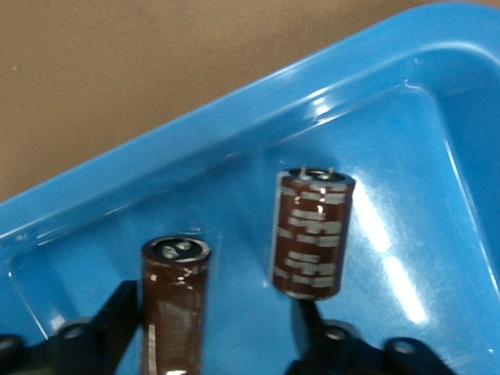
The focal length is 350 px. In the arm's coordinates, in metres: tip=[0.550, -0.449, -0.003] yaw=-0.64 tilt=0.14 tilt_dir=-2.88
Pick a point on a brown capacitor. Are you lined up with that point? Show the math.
Brown capacitor: at (174, 303)
Spot straight below the gripper: (214, 307)
Gap right in the picture ≈ -0.011 m
Gap up in the picture ≈ 0.021 m
Picture right, in the arm's axes = (cos(yaw), sin(yaw)) = (cos(-0.64), sin(-0.64)) = (0.802, -0.597)
Picture up, in the arm's axes = (-sin(yaw), cos(yaw)) = (0.597, 0.802)
Move = gap right × picture right + gap up × picture up = -0.011 × (0.802, -0.597) + 0.021 × (0.597, 0.802) = (0.004, 0.023) m
New position = tip + move = (0.550, -0.449) + (0.004, 0.023) = (0.554, -0.426) m
Length of the move = √(0.004² + 0.023²) = 0.023 m
Lined up (within 0.02 m)? 0.023 ≥ 0.02, so no
